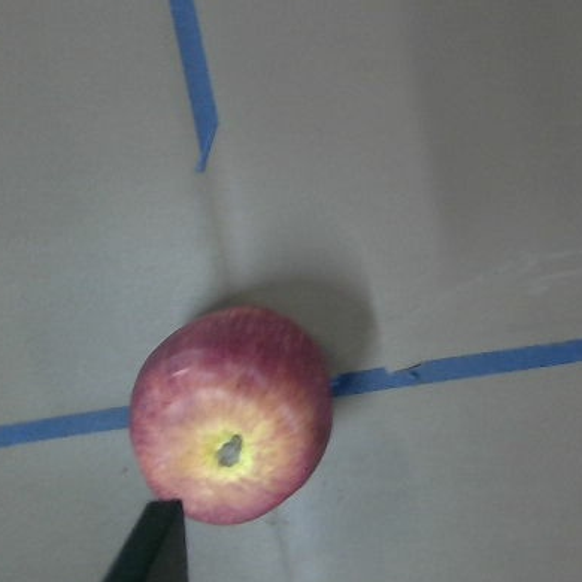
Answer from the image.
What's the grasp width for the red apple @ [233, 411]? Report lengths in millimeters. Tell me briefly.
A grasp on the red apple @ [233, 411] requires a jaw opening of about 72 mm.
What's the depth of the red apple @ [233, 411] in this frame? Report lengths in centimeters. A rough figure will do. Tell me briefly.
Looking through the camera, the red apple @ [233, 411] is about 24 cm away.
